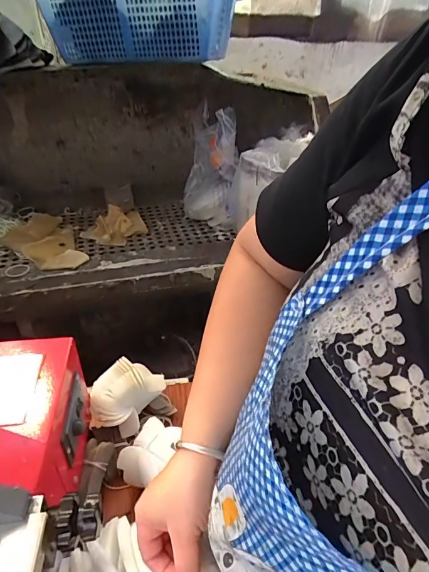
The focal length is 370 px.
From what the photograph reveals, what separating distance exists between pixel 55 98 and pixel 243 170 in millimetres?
569

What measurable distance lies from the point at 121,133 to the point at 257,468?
40.91 inches

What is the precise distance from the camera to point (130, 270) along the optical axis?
0.798 metres

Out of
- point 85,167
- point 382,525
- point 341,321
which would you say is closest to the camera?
point 382,525

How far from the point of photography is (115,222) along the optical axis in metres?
0.936

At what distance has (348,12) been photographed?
2.200 metres

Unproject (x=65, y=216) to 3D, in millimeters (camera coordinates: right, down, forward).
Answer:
(-400, -188, 999)

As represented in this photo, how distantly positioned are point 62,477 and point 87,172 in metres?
0.859

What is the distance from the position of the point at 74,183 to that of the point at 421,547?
3.729 ft

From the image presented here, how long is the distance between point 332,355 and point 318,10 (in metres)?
2.590

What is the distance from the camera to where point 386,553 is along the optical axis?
0.165 m

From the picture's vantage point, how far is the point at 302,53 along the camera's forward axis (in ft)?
7.604

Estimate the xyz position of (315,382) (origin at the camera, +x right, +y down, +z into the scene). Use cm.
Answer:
(5.6, 5.3, 20.6)

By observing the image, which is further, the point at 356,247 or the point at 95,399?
the point at 95,399

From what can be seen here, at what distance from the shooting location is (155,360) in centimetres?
116.1

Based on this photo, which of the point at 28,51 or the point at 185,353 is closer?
the point at 28,51

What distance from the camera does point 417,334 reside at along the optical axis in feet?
0.564

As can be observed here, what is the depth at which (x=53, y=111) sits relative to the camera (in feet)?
3.352

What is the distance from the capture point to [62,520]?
1.068 feet

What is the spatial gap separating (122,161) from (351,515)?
1092 millimetres

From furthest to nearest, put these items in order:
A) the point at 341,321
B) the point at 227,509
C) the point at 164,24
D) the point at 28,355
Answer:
1. the point at 164,24
2. the point at 28,355
3. the point at 227,509
4. the point at 341,321

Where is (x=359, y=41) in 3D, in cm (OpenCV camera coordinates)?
(87.4, -148.0, 225.0)

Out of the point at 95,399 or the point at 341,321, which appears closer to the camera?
the point at 341,321
